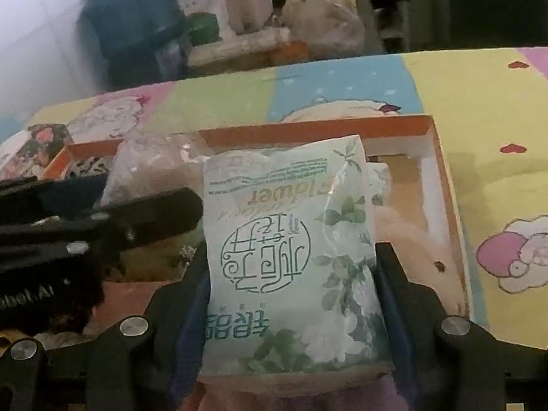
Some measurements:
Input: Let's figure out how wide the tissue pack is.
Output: ~4.5 cm
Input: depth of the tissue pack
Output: ~9.9 cm
